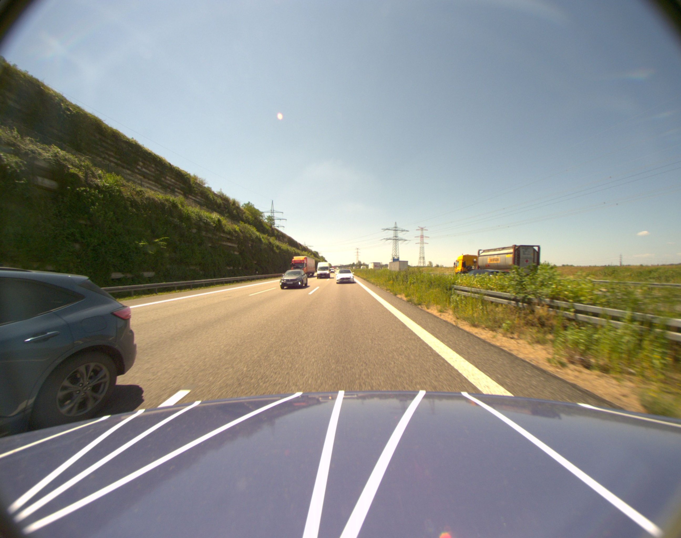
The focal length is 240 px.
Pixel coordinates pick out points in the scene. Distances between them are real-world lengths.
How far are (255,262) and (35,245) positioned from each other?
33209 mm

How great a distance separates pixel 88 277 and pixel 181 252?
9.47 m

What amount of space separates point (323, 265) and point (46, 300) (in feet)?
122

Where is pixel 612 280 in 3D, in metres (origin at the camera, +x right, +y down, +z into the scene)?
(25.33, 0.80, 22.38)

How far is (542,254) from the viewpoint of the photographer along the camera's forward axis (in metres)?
21.0

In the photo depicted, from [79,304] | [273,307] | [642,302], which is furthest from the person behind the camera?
[273,307]

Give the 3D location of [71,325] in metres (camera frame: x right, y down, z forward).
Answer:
(-2.84, 0.56, 2.51)

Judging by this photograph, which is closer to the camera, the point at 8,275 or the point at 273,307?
the point at 273,307

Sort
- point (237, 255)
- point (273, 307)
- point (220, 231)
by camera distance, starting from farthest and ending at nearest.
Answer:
point (237, 255) → point (220, 231) → point (273, 307)

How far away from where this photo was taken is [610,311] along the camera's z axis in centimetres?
429

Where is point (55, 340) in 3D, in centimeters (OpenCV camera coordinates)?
(-272, 66, 227)

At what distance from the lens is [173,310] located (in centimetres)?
1050

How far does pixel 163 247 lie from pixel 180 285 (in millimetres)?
5895

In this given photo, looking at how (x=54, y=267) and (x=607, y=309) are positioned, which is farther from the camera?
(x=54, y=267)

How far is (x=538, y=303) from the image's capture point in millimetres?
5516

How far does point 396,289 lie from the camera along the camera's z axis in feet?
46.9

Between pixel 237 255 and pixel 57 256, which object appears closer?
pixel 57 256

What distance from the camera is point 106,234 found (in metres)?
16.9

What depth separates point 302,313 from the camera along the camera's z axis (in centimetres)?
909

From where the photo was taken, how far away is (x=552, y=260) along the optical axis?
21.1m

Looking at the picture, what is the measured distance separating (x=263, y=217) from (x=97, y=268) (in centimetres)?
5719

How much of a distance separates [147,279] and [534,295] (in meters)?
25.0

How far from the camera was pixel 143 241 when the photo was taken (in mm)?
19264
